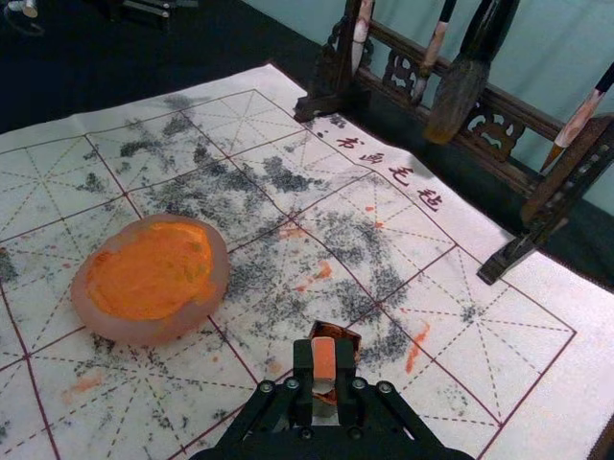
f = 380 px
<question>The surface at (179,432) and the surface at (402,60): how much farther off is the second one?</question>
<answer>Around 14.1 cm.</answer>
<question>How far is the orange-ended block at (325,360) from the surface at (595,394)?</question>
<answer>Around 19.9 cm.</answer>
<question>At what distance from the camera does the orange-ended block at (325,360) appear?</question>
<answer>Around 14.8 cm.</answer>
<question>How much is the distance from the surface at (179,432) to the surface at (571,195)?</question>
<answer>Around 27.9 cm.</answer>
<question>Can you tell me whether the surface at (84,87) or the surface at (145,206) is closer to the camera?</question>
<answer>The surface at (145,206).</answer>
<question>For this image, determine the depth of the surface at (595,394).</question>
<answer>Around 23.3 cm.</answer>
